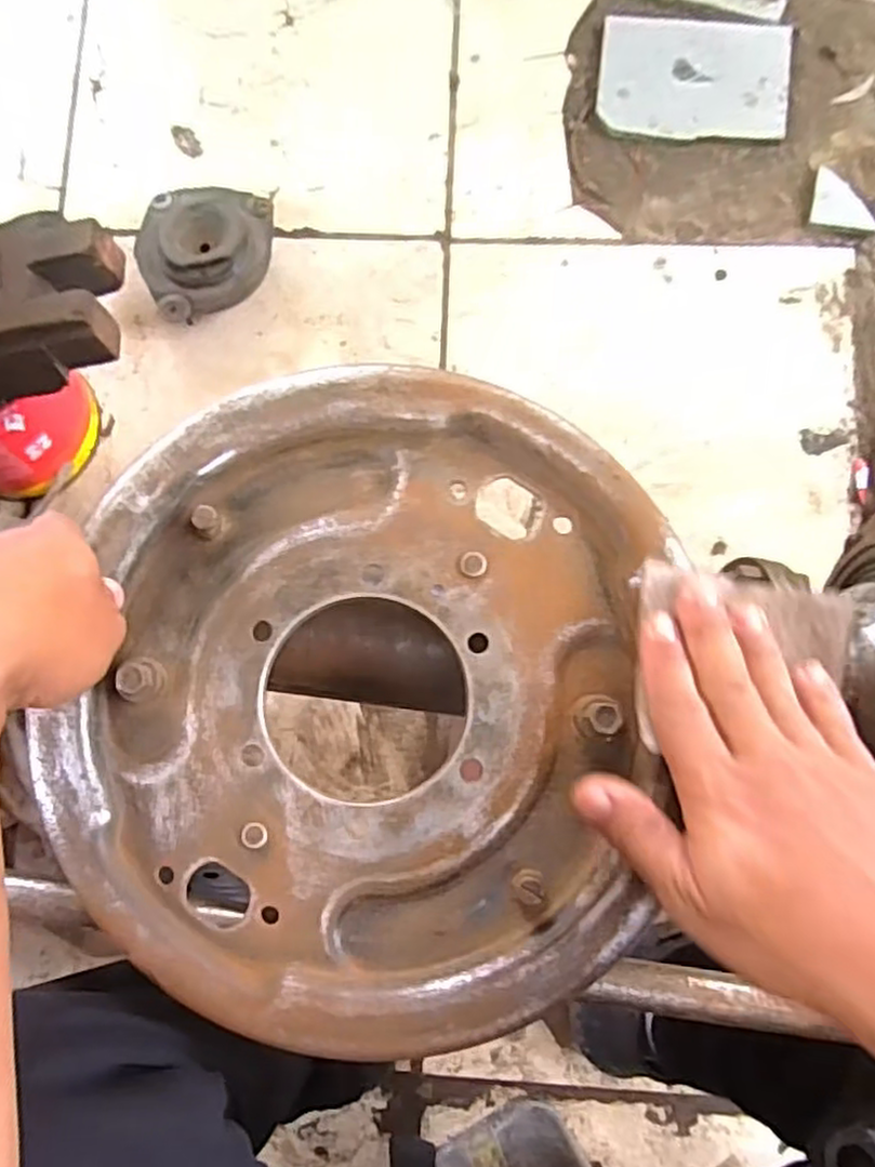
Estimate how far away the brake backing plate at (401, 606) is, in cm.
33.8
